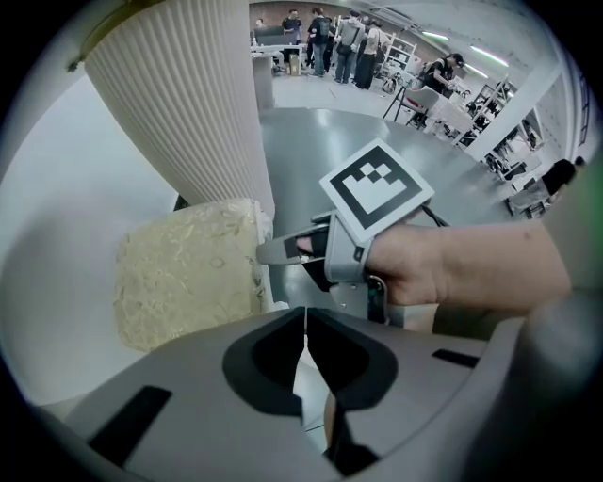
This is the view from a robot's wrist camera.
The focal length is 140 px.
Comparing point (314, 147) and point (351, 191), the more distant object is point (314, 147).
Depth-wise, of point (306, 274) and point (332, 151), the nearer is point (306, 274).
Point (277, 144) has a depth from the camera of 847 mm.
